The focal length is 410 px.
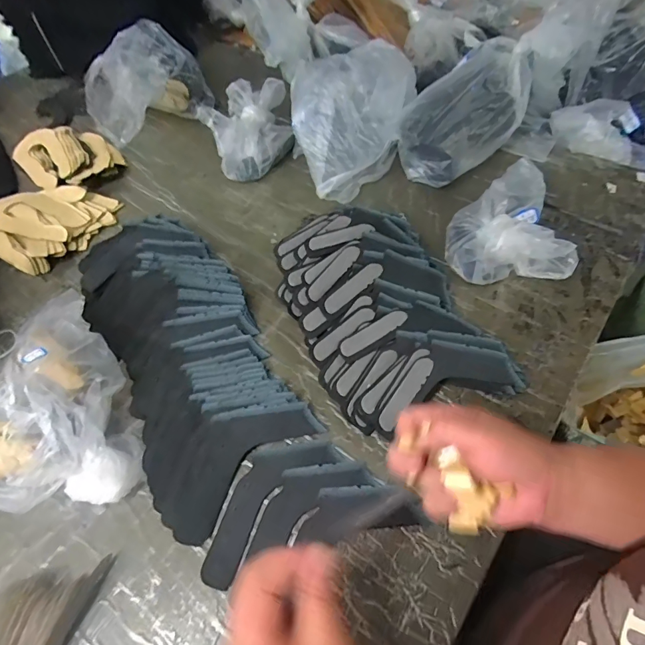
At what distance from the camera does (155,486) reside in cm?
37.7

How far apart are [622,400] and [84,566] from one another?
0.768 m

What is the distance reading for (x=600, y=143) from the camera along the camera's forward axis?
587 mm

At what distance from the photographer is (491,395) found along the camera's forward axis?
40.9cm

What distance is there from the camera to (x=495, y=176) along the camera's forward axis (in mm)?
603

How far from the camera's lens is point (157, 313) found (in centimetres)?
47.8

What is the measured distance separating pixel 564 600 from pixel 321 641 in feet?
0.811

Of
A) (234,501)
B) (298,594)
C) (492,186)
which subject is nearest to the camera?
(298,594)

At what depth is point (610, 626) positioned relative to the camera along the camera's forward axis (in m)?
0.219

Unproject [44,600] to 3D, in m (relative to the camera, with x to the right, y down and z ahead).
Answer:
(-0.228, 0.229, 0.337)

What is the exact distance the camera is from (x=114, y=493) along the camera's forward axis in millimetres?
375

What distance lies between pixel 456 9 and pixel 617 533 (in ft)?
2.610

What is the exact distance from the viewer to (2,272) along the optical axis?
559 millimetres

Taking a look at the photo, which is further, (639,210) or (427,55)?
(427,55)

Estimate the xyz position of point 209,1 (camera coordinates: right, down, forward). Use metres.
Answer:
(-0.235, -0.668, 0.853)

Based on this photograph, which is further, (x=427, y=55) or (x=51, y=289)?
(x=427, y=55)

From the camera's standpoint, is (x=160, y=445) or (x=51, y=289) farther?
(x=51, y=289)

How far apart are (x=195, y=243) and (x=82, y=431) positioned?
10.13 inches

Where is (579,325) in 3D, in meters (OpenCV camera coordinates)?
(0.283, 0.003, 0.451)

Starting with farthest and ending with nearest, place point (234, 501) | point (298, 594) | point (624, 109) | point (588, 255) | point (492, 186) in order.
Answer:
point (624, 109) → point (492, 186) → point (588, 255) → point (234, 501) → point (298, 594)

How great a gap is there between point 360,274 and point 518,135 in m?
0.369

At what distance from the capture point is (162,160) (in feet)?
2.254

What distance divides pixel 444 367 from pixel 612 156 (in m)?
0.449
